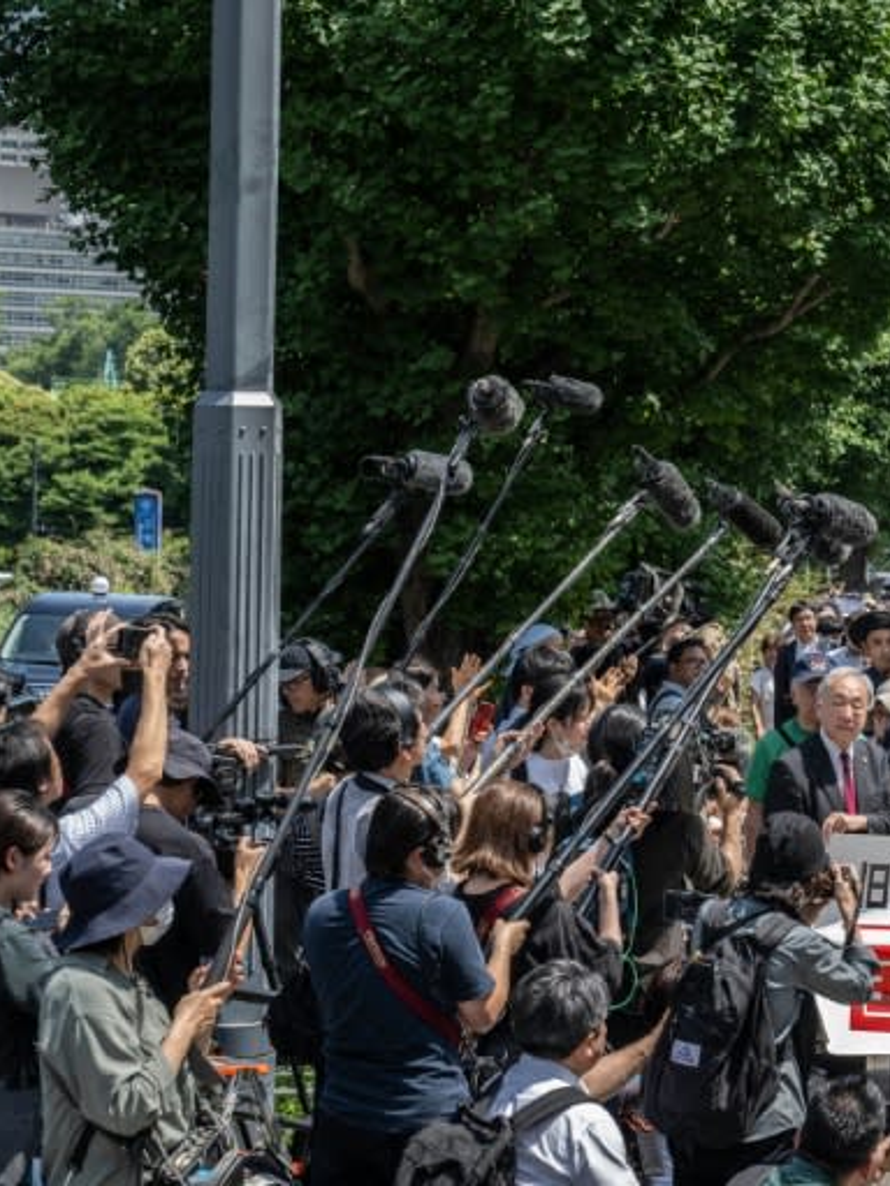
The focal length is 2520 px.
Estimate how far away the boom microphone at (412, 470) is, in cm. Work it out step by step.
Opposite edges: (364, 467), (474, 475)
True span across the line of sight ≈ 36.1 cm
Apparent span = √((474 - 364)² + (475 - 467)²) = 110 px
Depth = focal length · true span / apparent span = 2520 · 36.1 / 110 = 827.0 cm
